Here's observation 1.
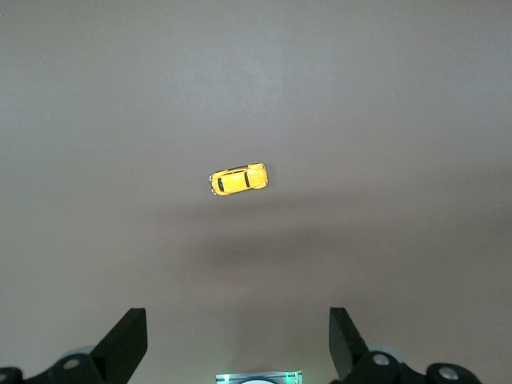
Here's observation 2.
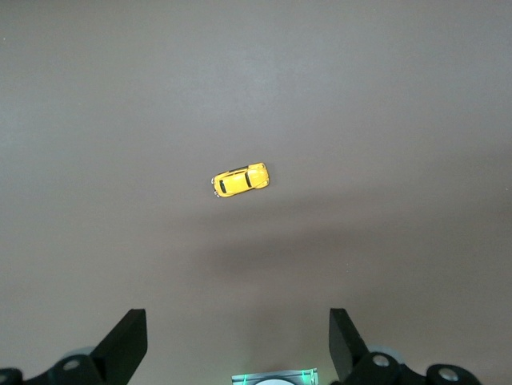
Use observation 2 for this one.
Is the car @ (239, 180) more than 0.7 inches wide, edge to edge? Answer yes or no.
Yes
